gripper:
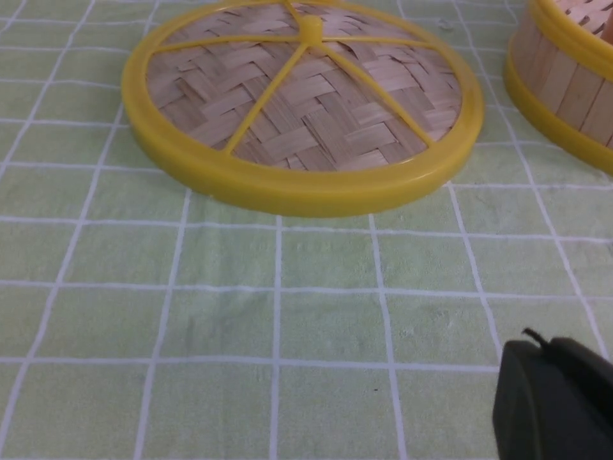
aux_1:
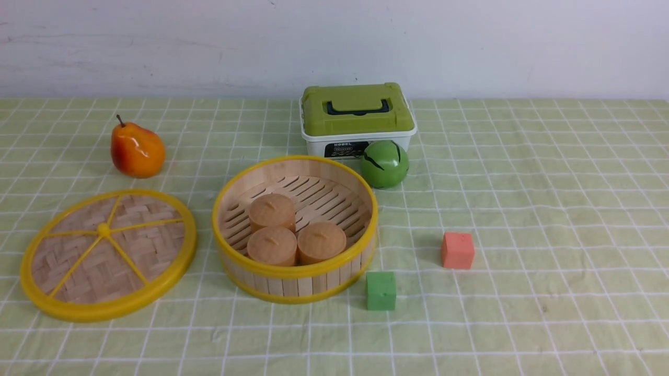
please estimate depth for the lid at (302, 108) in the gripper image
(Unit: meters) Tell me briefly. Its depth is about 0.31 m.
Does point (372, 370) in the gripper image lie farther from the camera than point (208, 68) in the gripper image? No
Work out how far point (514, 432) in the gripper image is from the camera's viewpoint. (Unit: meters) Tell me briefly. Its depth is about 0.10 m.
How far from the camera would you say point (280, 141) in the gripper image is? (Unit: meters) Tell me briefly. That's 0.30 m.
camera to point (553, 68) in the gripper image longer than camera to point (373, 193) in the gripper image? Yes
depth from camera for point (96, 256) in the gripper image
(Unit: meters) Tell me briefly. That's 0.26 m.
